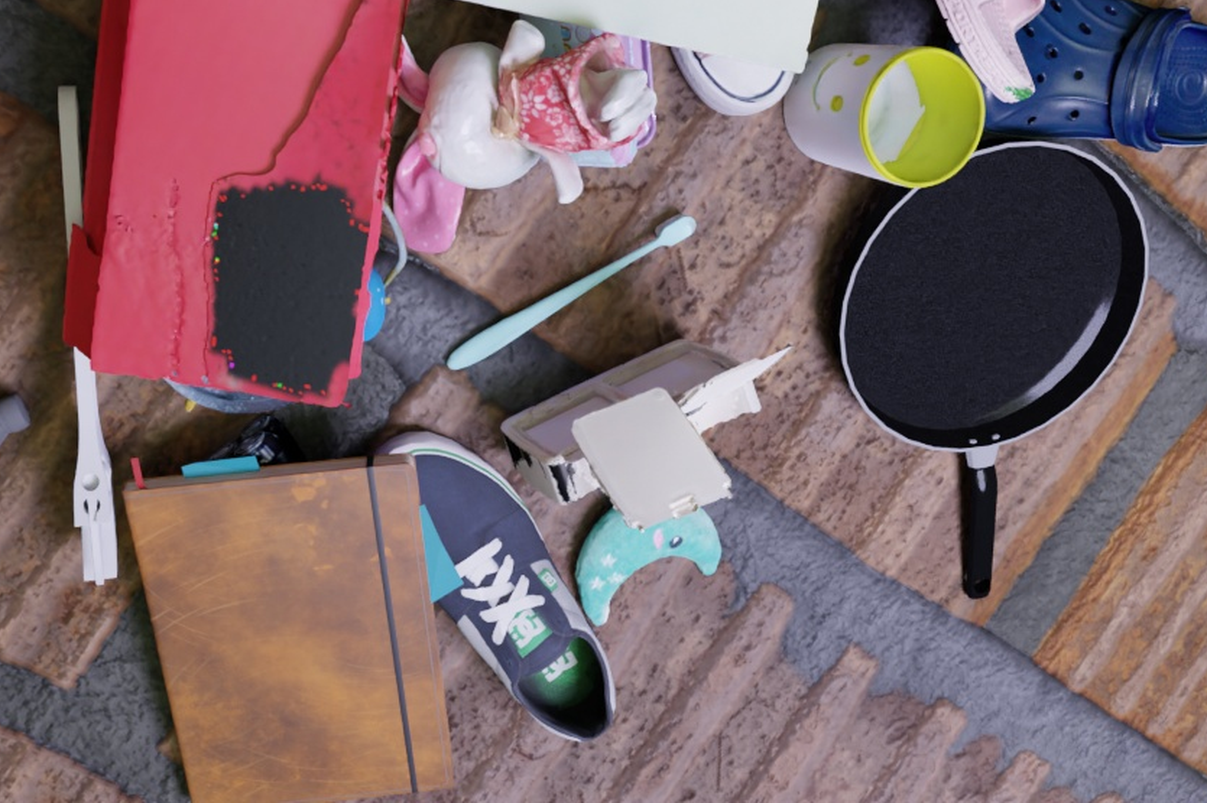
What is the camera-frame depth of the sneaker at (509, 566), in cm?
82.9
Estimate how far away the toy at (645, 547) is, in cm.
88.3
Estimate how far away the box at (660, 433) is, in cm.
77.0
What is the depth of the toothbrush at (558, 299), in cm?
83.5
